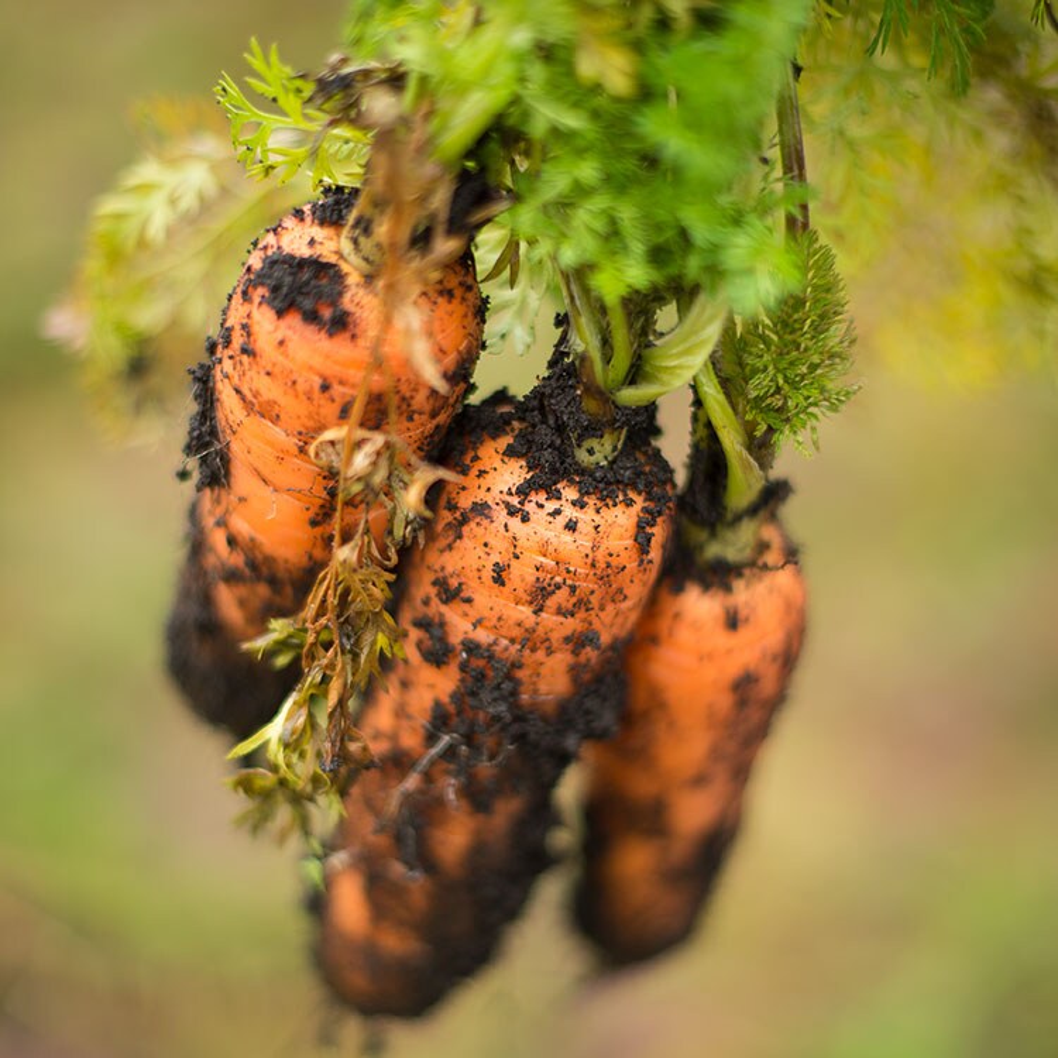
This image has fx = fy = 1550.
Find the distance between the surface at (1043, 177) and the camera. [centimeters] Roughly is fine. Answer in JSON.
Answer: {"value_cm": 40}
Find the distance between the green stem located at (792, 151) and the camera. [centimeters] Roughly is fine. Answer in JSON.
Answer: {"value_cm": 31}
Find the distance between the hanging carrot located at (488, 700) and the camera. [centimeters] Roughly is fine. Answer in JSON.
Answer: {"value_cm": 34}
